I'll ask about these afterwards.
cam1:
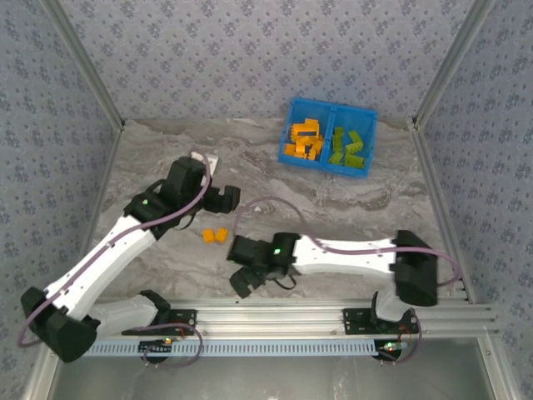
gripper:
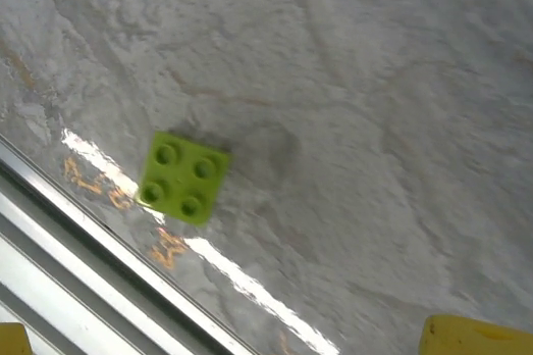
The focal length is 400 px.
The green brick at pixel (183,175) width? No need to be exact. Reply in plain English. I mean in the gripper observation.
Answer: About 0.03 metres, judging by the image.
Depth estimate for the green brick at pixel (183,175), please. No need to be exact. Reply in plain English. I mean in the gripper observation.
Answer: Approximately 0.16 metres.
